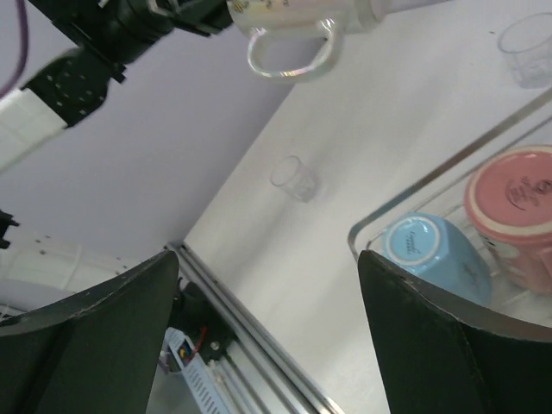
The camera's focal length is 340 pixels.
<question>With the gripper held still, toward which side of the image should the pink cup at [513, 203] be moved to come in line with it?</question>
<answer>left</answer>
<question>Tell me which is closer to the gripper's fingertips, the blue cup at [427, 250] or the held mug at [293, 21].</question>
<answer>the blue cup</answer>
<question>Starting from the held mug at [293, 21], which way in the image do you go to reach the pink cup at [513, 203]: up or down?</question>
<answer>down</answer>
